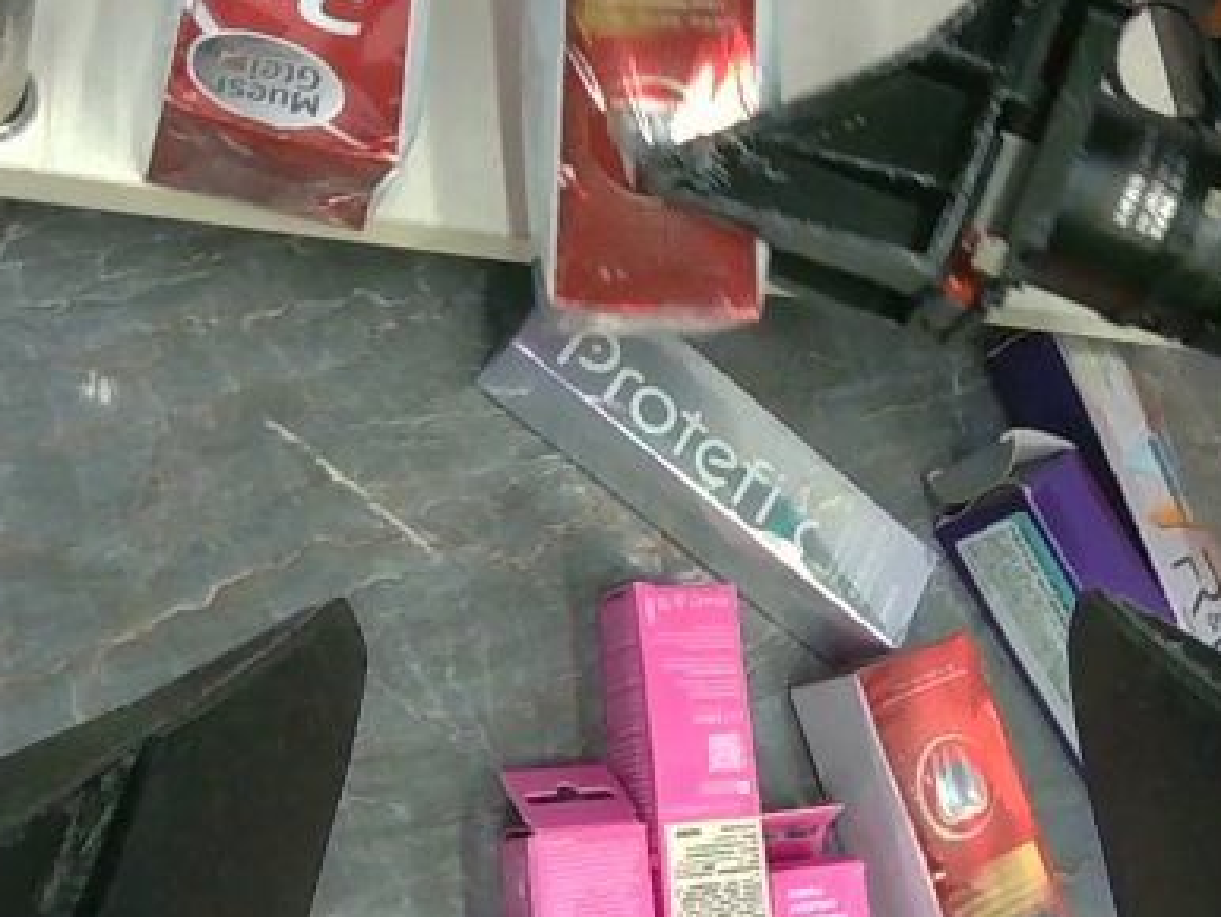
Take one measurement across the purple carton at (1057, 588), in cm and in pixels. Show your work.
Physical size ≈ 6.5 cm
Edges: (995, 626), (1136, 541)
Size in the image = √((1136 − 995)² + (626 − 541)²) = 165 px
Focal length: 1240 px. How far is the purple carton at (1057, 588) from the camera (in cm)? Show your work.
Distance = focal length × physical size ÷ size in the image = 1240 × 6.5 ÷ 165 = 48.8 cm
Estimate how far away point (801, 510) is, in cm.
42.6
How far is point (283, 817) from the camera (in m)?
0.12
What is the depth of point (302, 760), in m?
0.13
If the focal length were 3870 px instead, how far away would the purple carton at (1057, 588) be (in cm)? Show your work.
Distance = focal length × physical size ÷ size in the image = 3870 × 6.5 ÷ 165 = 152.5 cm
